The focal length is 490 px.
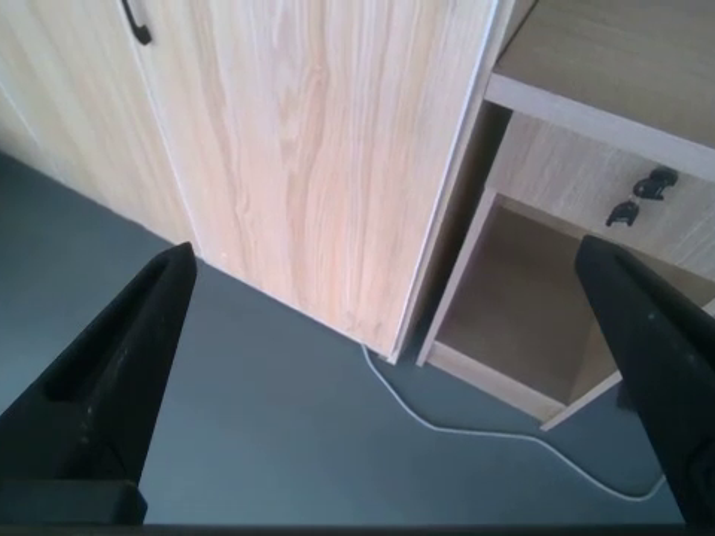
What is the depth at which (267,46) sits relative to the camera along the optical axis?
0.486 meters

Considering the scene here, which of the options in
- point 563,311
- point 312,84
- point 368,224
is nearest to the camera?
point 312,84

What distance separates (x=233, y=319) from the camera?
103.8cm

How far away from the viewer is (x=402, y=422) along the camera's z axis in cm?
94.2

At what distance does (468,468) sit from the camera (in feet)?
2.973

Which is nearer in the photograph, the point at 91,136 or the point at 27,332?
the point at 91,136

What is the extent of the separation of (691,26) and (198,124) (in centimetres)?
54.9

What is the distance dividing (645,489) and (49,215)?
1432 mm

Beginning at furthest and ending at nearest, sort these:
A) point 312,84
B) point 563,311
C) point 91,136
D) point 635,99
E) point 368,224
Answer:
point 563,311, point 91,136, point 368,224, point 312,84, point 635,99

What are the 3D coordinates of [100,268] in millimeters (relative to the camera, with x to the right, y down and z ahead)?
(-585, 3, 1087)

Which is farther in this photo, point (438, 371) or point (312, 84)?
point (438, 371)

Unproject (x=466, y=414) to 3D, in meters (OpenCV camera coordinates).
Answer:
(0.218, 0.290, 0.955)

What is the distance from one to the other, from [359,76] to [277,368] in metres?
0.668

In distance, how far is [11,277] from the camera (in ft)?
3.489

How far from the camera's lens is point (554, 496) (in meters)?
0.897

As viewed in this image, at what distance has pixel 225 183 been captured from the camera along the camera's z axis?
70.4cm

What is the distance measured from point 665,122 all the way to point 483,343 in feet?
1.843

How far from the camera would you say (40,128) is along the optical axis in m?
0.870

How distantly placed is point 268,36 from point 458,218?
0.313 m

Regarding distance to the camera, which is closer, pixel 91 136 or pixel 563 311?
pixel 91 136

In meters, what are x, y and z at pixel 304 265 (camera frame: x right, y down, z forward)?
(-0.083, -0.002, 0.783)

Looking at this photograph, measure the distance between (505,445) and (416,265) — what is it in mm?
491

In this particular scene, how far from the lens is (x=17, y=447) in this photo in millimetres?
71
